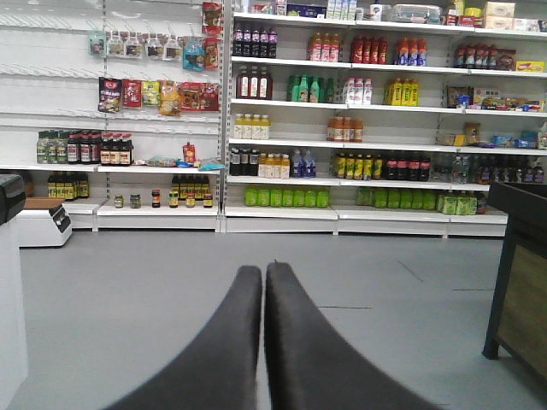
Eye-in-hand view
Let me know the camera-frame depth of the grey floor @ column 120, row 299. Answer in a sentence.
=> The range from the camera to the grey floor @ column 120, row 299 is 2.10 metres.
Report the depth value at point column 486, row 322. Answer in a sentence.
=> The camera depth at point column 486, row 322 is 2.08 metres.
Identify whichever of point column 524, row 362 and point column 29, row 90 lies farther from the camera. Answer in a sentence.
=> As for point column 524, row 362 and point column 29, row 90, the farther away is point column 29, row 90.
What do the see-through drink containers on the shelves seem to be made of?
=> Clear plastic or glass
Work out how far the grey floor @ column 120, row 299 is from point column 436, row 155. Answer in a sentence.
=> Between the grey floor @ column 120, row 299 and point column 436, row 155, the distance is 2.72 metres.
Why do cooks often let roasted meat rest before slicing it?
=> Resting helps the meat keep more of its juices when it is cut.
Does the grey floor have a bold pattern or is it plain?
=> Mostly plain and smooth
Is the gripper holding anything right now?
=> No, nothing
